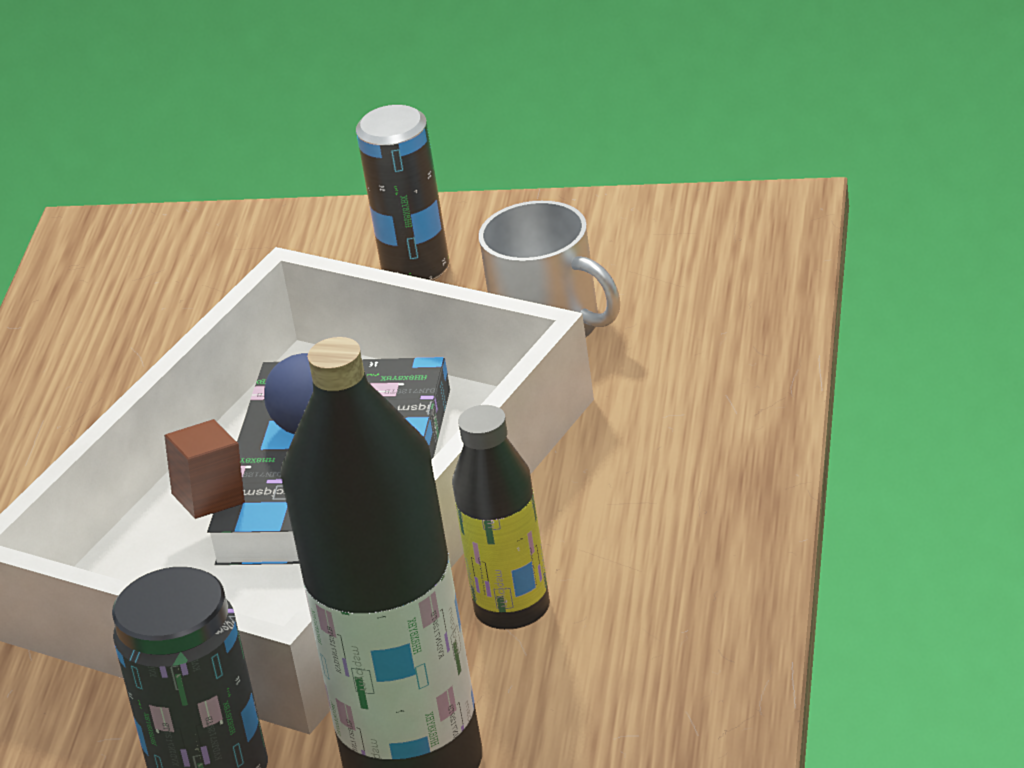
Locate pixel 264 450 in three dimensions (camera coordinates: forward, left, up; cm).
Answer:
(217.7, 17.3, -4.6)

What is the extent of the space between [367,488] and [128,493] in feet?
1.47

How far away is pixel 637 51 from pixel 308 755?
2644mm

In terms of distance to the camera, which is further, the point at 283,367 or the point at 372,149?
the point at 372,149

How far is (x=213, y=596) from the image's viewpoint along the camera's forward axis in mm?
1873

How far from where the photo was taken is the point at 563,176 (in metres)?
4.24

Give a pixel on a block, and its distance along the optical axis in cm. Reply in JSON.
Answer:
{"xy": [204, 468], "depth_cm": 210.0}

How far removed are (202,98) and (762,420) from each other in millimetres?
2473

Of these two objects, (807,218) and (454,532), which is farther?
(807,218)

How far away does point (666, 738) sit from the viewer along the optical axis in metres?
1.93

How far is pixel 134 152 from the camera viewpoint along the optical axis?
443.5 centimetres

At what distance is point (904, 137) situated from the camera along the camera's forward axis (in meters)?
4.21

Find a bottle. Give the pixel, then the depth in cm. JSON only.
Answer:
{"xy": [498, 523], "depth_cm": 198.5}

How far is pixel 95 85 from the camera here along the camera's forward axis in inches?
181.47

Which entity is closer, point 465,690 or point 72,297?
point 465,690

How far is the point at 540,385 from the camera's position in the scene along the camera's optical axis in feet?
7.07

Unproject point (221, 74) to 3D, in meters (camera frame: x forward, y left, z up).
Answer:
(4.588, 0.427, 0.455)

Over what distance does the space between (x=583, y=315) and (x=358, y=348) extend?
0.53 meters

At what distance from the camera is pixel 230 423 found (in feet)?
7.41
